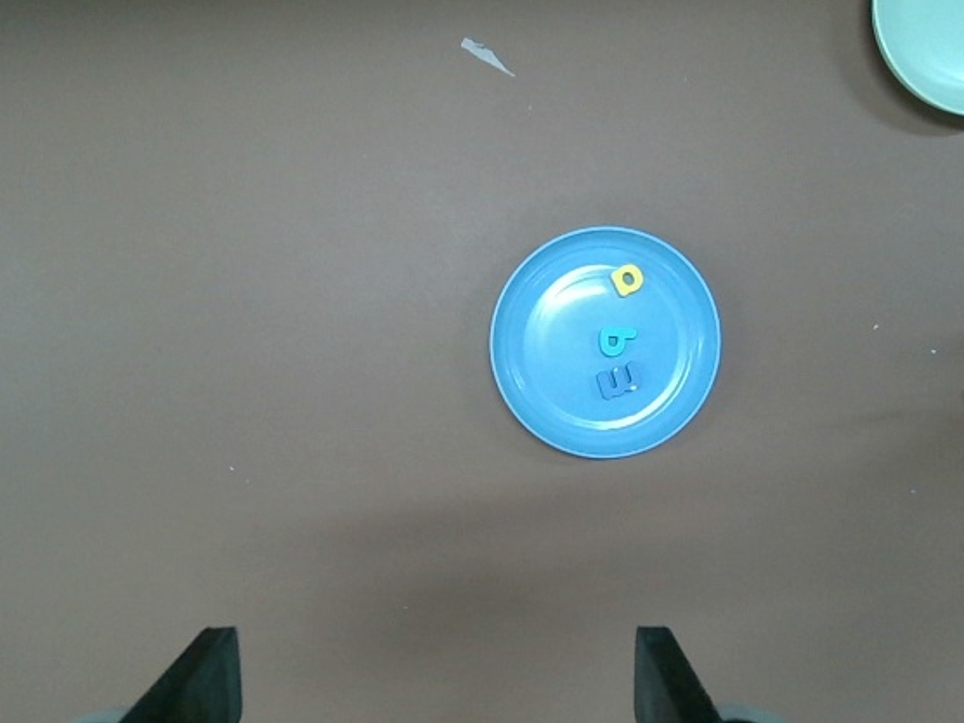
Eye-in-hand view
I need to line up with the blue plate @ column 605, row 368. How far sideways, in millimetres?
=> Just about 118 mm to the right.
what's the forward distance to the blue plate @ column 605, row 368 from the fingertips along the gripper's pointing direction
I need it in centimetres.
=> That'd be 42.8 cm.
